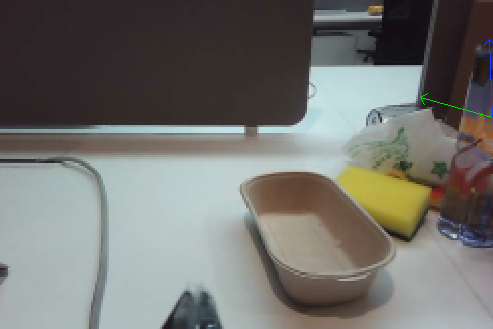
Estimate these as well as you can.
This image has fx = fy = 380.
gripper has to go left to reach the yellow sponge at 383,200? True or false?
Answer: false
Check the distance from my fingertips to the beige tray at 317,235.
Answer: about 34.6 centimetres
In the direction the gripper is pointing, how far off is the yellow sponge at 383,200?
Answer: about 27.4 centimetres
